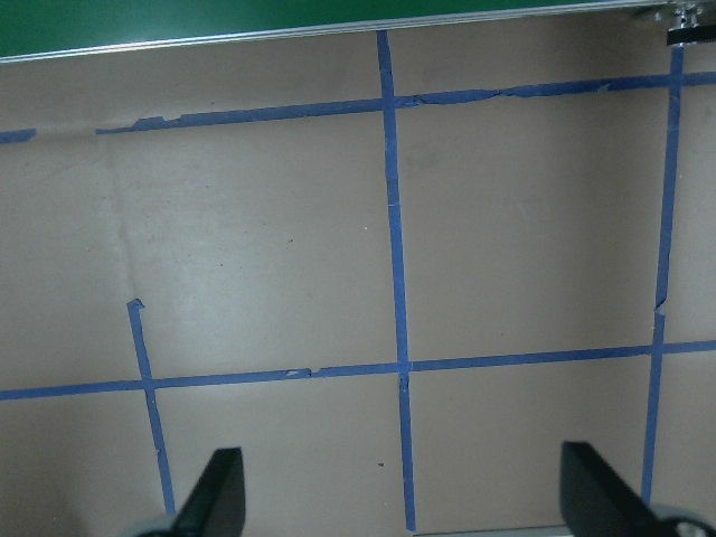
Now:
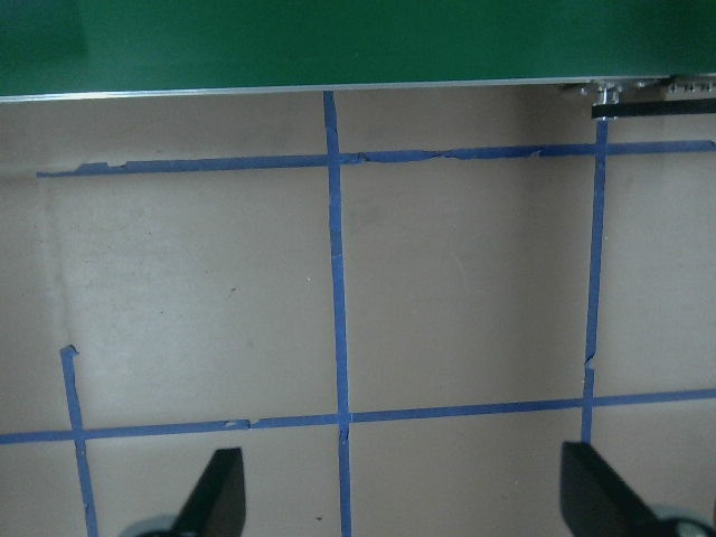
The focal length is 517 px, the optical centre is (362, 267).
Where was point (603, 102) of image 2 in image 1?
[680, 26]
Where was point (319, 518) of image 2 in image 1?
[381, 464]
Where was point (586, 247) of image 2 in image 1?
[658, 187]
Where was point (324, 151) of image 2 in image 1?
[379, 95]
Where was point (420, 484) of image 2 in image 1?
[480, 433]
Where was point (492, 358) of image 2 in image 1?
[555, 306]
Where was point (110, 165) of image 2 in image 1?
[165, 119]
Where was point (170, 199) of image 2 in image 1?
[226, 151]
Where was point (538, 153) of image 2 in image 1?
[606, 88]
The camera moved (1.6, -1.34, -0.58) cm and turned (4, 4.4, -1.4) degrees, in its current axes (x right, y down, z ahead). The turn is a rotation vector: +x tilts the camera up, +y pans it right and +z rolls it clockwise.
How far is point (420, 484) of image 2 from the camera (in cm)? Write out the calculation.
In image 1: (480, 433)
Lens distortion: small
Corrected for the turn = (480, 433) rotated by (-4, -4.4, 1.4) degrees = (437, 474)
Disparity in x = 437 − 420 = 17 px
Pixels from centre = 437 − 362 = 75 px
Depth = (focal length × move right − pixels from centre × move ahead) / disparity = (517 × 1.6 − 75 × (-0.58)) / 17 = (827.2 − (-43.5)) / 17 = 870.7 / 17 = 51.2 cm
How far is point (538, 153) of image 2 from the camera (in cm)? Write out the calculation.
In image 1: (606, 88)
Lens distortion: small
Corrected for the turn = (606, 88) rotated by (-4, -4.4, 1.4) degrees = (558, 138)
Disparity in x = 558 − 538 = 20 px
Pixels from centre = 558 − 362 = 196 px
Depth = (focal length × move right − pixels from centre × move ahead) / disparity = (517 × 1.6 − 196 × (-0.58)) / 20 = (827.2 − (-113.68)) / 20 = 940.88 / 20 = 47.0 cm
